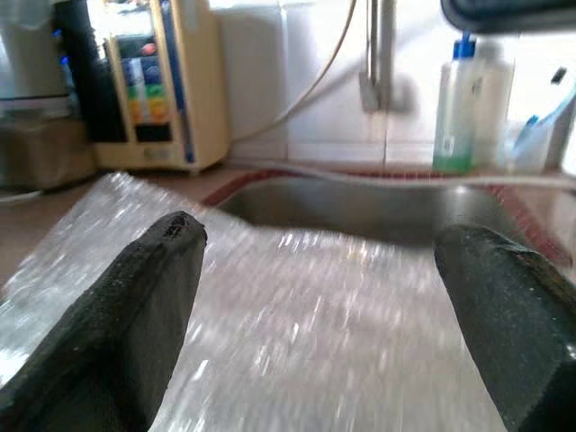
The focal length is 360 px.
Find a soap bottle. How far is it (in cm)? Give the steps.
Position in the image: (461, 83)
Edges: (451, 172), (466, 32)
Size in the image = √((466 − 451)² + (172 − 32)²) = 141 px
Physical size ≈ 20.8 cm
Depth = focal length × physical size / size in the image = 360 × 20.8 / 141 = 53.1 cm
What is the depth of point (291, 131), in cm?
70.3
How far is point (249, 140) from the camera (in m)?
0.73
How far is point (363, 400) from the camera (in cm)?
17.2
